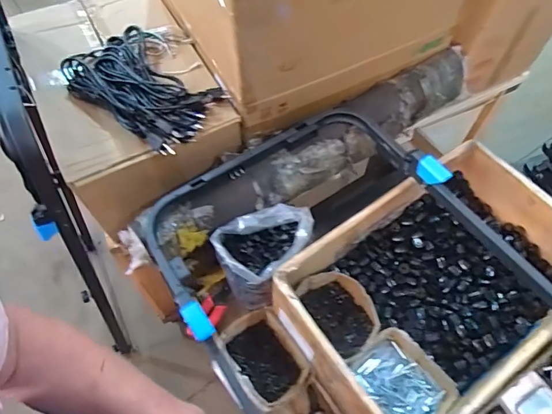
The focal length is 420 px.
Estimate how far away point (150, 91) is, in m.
0.825
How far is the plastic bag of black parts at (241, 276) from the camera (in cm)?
83.4
